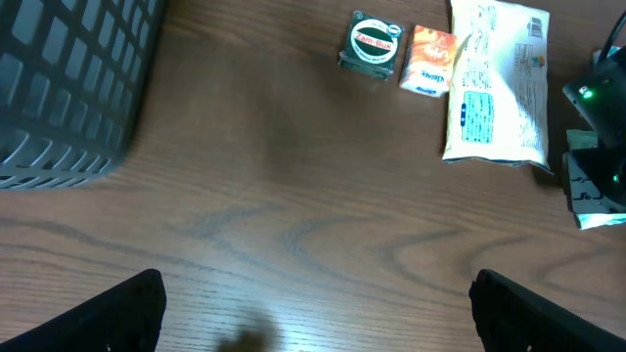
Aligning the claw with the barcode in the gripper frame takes 26.4 cm to the right and 6.9 cm up.
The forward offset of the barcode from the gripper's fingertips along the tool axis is 34.9 cm.
